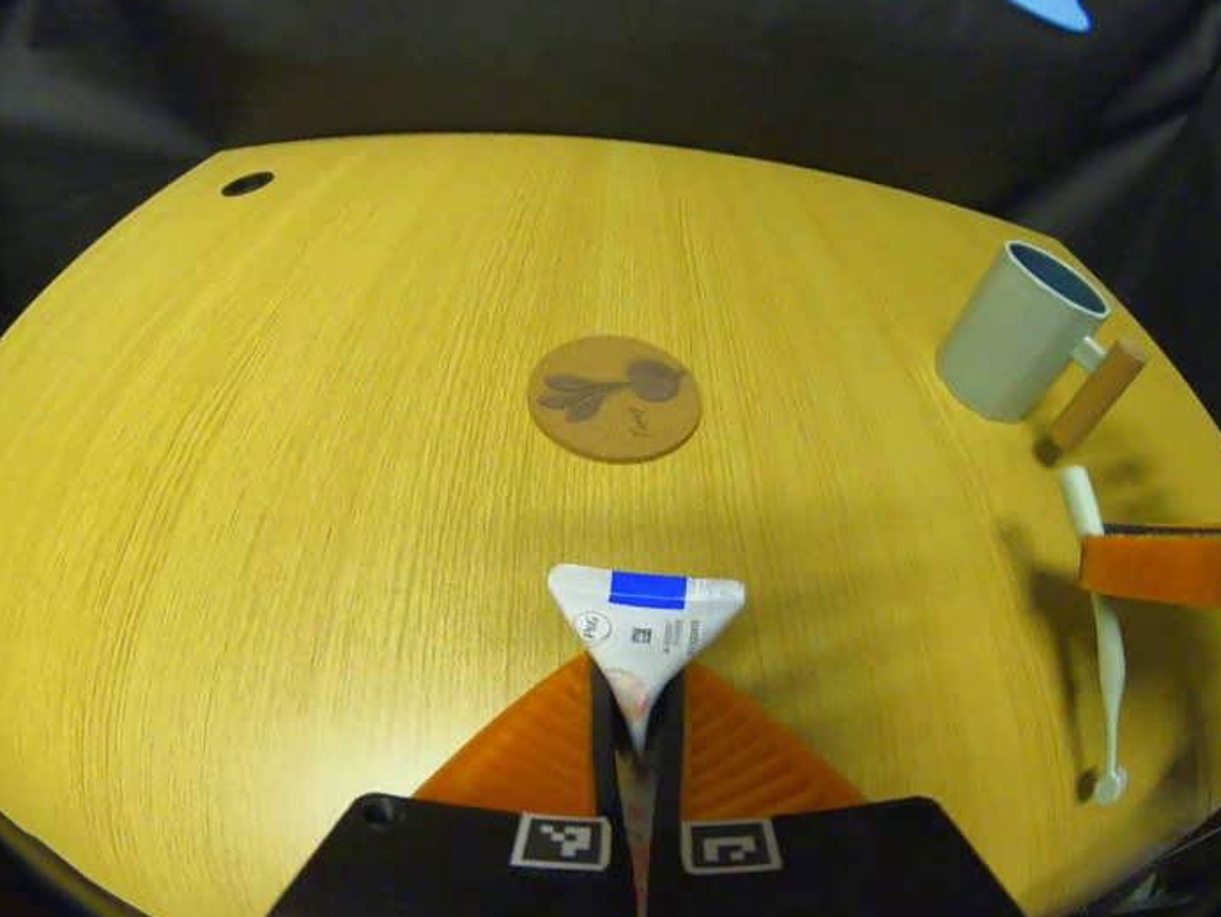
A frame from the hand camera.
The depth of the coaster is 26 centimetres.
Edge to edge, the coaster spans 8 centimetres.
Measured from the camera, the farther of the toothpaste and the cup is the cup.
